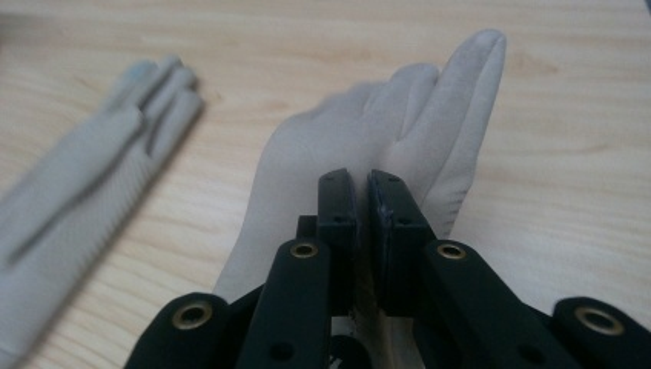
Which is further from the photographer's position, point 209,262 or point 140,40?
point 140,40

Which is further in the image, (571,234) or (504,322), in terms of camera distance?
(571,234)

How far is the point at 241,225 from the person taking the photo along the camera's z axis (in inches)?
6.80

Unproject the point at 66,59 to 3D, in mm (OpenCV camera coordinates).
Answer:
(-226, -109, 290)

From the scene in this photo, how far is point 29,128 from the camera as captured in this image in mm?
240

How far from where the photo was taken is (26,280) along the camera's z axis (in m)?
0.169

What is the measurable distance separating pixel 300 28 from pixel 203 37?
3.30 inches

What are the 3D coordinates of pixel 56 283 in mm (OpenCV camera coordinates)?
(-135, 50, 166)

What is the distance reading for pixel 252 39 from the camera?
274mm

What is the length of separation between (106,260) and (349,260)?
0.151 meters

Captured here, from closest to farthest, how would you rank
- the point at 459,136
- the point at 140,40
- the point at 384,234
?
1. the point at 384,234
2. the point at 459,136
3. the point at 140,40

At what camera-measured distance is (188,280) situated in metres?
0.159

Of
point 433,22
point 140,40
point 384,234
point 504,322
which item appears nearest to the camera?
point 504,322

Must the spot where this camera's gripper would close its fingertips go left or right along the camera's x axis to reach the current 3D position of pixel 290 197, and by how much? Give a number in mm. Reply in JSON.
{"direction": "left", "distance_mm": 26}

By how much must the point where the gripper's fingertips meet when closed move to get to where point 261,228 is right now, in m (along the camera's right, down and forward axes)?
(-0.040, 0.015, 0.053)

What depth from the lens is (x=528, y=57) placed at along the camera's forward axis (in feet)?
0.729

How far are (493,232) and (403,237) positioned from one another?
0.330 ft

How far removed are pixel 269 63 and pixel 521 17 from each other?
193 mm

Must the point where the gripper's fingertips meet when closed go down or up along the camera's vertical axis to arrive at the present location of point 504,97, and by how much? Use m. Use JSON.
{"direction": "up", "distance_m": 0.060}

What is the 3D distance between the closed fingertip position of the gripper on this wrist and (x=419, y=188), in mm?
43

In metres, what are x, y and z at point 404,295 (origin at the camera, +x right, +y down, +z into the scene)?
(0.019, 0.026, 0.078)

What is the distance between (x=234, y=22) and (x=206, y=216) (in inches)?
7.78

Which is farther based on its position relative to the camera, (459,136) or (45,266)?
(45,266)

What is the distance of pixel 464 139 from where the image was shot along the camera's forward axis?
149 mm

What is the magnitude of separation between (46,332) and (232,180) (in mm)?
110

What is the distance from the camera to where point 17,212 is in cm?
19.5

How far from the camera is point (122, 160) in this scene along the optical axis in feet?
0.627
